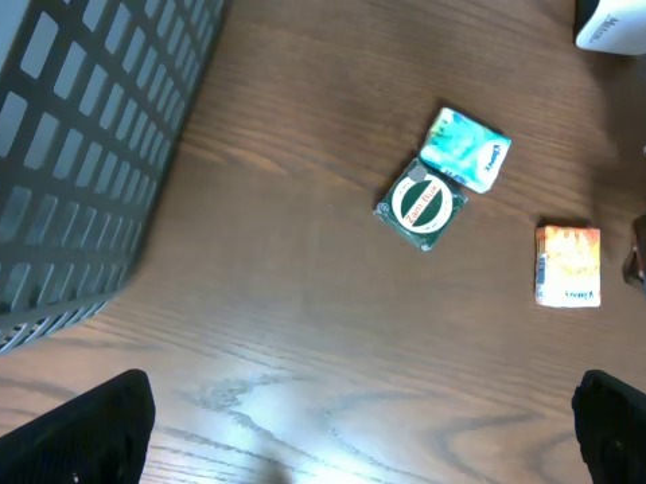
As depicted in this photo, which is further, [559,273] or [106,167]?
[559,273]

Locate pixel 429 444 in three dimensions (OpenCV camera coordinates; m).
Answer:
(0.101, 0.191, 0.402)

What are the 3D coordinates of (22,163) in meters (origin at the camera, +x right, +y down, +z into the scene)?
(-0.129, -0.034, 0.198)

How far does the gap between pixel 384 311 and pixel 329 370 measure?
75mm

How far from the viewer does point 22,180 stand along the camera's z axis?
0.660 feet

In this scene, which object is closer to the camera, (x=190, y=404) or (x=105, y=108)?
(x=105, y=108)

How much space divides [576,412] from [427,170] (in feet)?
1.073

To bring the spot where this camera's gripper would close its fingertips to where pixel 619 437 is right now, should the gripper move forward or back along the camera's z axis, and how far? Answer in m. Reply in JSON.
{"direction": "back", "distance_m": 0.020}

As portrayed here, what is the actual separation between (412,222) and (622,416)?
324mm

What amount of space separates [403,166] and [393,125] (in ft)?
0.136

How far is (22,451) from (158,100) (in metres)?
0.308

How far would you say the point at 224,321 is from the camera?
41.3 cm

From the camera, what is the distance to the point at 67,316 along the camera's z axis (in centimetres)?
30.7

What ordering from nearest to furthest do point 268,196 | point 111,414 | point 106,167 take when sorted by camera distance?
point 111,414 < point 106,167 < point 268,196

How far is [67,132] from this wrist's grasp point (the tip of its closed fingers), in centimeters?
20.4

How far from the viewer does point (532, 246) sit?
41.7 cm

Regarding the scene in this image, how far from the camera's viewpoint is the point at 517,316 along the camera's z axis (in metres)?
0.411

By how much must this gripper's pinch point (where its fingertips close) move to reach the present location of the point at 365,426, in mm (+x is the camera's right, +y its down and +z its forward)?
(33, 139, 309)

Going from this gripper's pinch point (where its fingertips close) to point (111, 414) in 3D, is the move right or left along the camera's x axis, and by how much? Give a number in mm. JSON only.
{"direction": "left", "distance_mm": 46}

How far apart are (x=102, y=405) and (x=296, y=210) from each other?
0.345 m

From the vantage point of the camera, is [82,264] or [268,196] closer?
[82,264]

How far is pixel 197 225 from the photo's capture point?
420mm

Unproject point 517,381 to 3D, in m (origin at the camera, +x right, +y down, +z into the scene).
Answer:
(0.188, 0.135, 0.406)

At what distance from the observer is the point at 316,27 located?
437mm

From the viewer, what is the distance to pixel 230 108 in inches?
16.93

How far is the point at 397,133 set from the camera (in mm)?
427

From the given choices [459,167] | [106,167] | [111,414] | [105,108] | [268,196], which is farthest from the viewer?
[268,196]
